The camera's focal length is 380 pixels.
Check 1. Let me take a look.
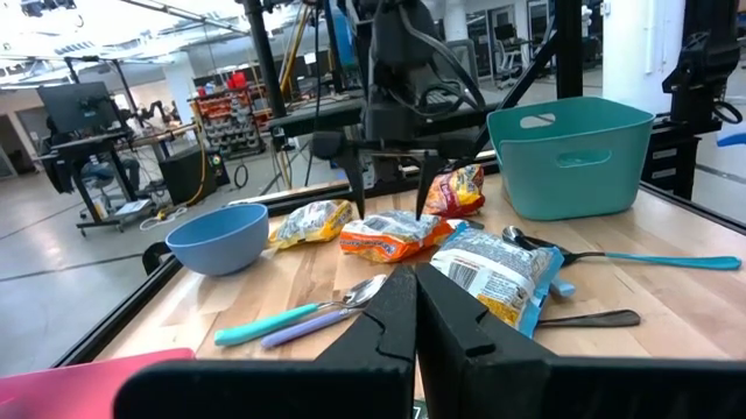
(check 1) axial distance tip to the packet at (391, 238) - 33 centimetres
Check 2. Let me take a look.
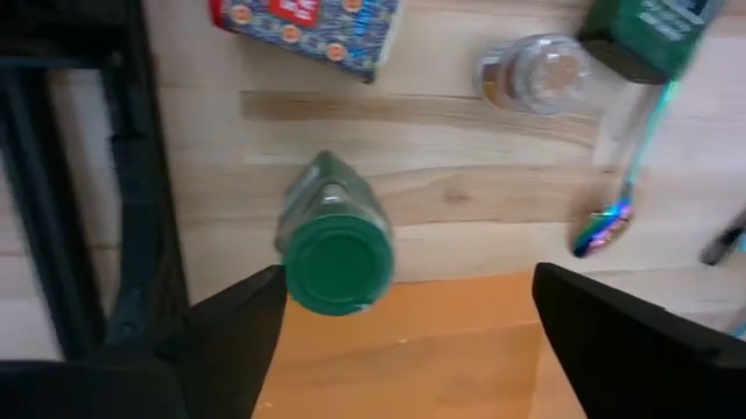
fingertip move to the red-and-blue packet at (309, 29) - left by 4 centimetres, up by 8 centimetres, forward by 9 centimetres
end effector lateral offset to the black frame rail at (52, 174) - left by 18 centimetres
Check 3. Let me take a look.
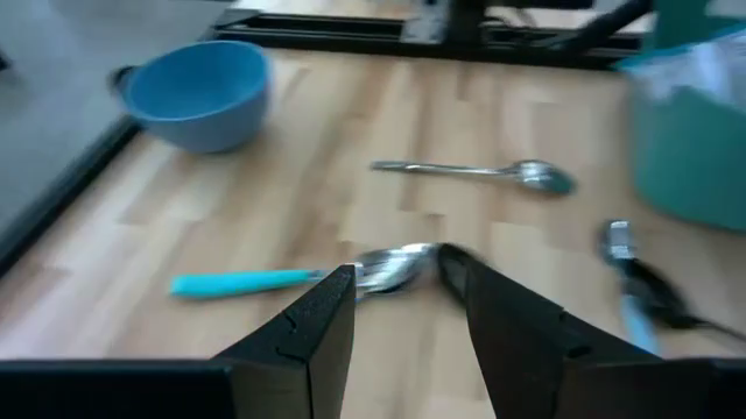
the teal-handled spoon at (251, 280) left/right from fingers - left by 11 centimetres
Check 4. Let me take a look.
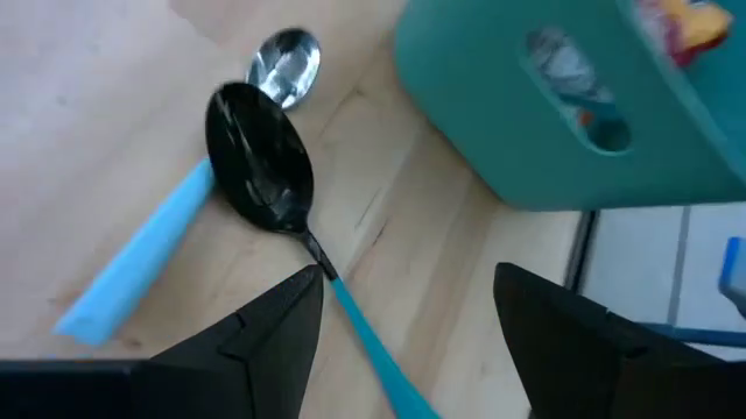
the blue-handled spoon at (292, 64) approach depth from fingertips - 9 centimetres
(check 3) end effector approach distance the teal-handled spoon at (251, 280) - 17 centimetres
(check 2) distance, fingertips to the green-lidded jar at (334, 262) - 4 centimetres
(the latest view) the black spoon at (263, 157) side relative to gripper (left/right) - left
